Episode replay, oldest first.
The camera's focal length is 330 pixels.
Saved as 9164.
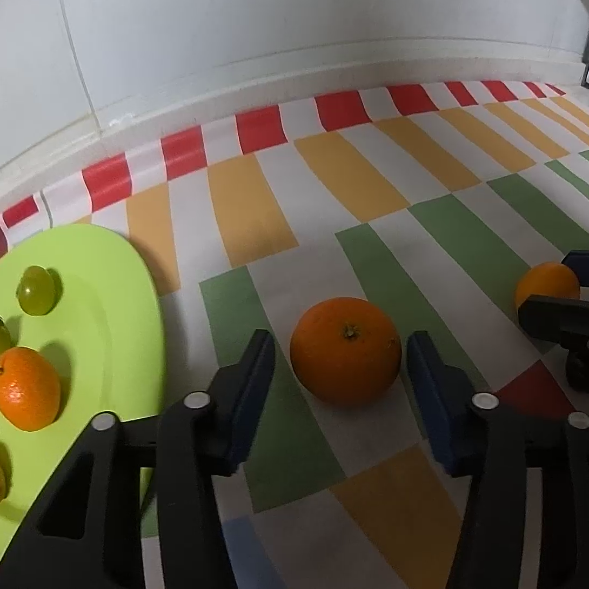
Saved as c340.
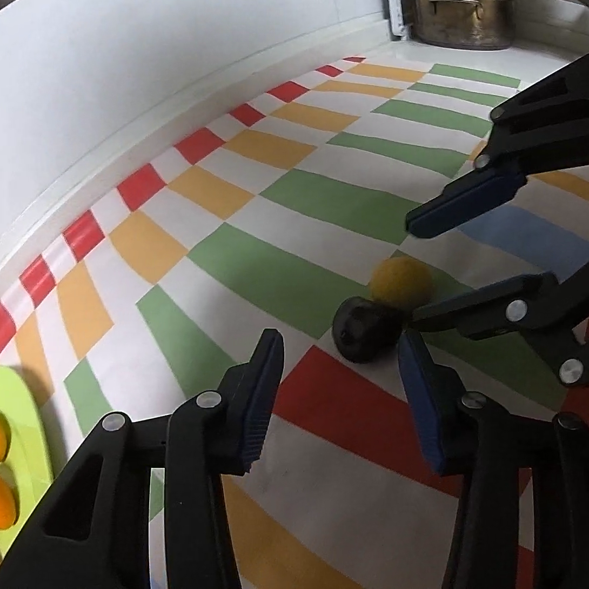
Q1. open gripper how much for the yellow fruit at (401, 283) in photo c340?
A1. 3.0 cm.

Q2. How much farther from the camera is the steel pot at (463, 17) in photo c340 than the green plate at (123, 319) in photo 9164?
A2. 27.6 cm.

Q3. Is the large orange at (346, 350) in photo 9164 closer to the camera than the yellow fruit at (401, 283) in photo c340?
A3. Yes.

